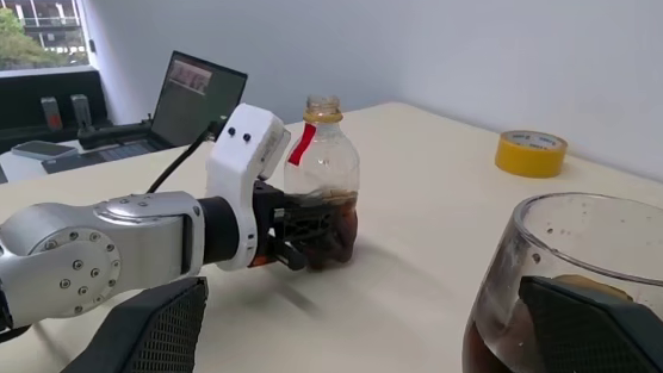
Which is closer to the camera if you compare the bottle and the yellow cap located at (530, 154)?
the bottle
width check, the yellow cap located at (530, 154) vs 2 in: is it wider
(Y/N)
Y
